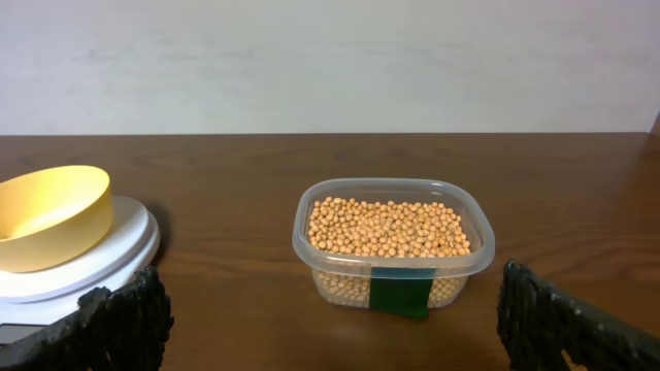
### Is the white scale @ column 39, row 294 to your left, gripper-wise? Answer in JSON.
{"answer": true}

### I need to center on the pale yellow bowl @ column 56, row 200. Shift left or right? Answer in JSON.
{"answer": "left"}

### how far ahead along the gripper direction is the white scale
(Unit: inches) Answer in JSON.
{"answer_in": 5.1}

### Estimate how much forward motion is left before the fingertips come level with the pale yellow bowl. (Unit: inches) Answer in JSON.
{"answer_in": 8.8}

